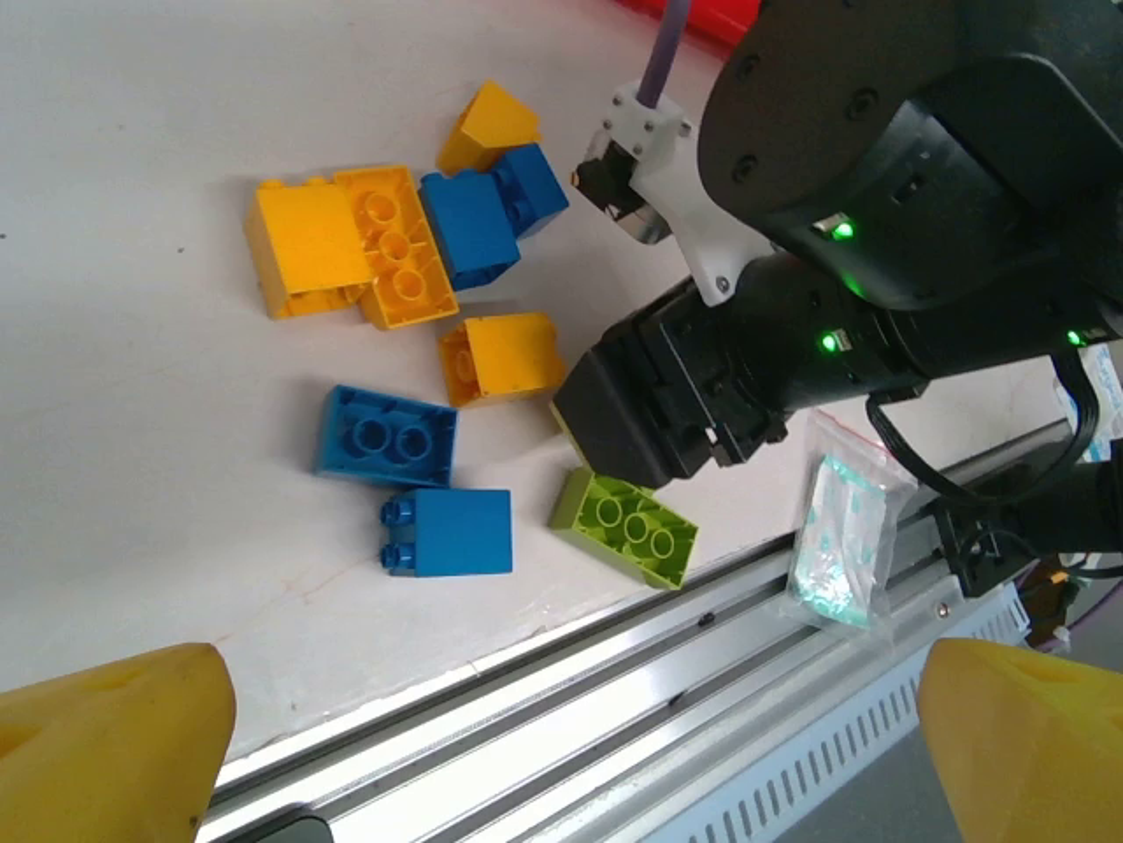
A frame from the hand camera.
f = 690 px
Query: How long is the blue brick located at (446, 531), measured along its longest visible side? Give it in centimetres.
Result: Maybe 4.6cm.
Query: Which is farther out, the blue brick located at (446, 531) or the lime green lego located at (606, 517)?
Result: The lime green lego is further.
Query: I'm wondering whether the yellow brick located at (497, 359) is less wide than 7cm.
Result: yes
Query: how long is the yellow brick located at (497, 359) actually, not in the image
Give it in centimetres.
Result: Approximately 4.7cm.
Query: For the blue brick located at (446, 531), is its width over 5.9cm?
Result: no
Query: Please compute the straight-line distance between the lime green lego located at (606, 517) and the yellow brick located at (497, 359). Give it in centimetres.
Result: I'd say 8.8cm.
